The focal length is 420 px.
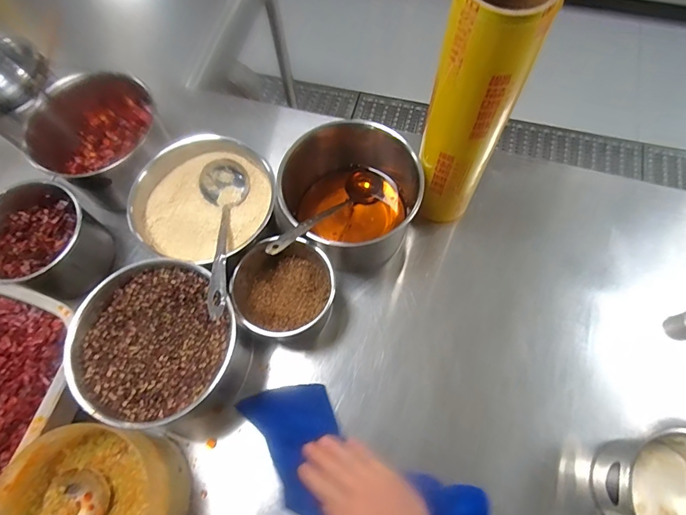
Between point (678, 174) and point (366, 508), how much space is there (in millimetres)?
1774

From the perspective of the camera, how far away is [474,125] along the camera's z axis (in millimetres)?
452

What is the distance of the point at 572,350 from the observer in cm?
58.4

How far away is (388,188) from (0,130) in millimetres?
640

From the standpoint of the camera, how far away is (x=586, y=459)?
56.0 cm

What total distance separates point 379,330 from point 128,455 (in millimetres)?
356

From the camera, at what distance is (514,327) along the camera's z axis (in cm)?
59.9

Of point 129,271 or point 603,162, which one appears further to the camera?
point 603,162

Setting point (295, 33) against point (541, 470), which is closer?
point (541, 470)

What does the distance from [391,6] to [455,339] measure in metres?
1.94

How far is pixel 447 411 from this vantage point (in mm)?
566

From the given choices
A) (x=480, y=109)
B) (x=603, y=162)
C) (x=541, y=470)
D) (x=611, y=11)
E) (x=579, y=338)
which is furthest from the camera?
(x=611, y=11)

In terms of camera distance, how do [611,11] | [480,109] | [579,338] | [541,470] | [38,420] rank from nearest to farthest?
[480,109] → [38,420] → [541,470] → [579,338] → [611,11]

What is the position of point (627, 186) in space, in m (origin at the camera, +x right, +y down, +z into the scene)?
(0.502, -0.125, 0.736)

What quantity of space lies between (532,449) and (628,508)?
0.11 metres

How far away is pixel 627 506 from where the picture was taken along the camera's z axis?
0.45 m

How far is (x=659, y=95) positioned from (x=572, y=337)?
6.974 feet

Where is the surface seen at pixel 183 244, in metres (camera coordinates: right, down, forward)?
(-0.227, -0.018, 0.593)

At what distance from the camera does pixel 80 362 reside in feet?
1.66

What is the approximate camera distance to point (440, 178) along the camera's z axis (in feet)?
1.82

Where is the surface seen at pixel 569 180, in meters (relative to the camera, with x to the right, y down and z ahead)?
(0.401, -0.137, 0.740)

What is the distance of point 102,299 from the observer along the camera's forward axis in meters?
0.53

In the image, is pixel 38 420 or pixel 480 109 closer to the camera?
pixel 480 109
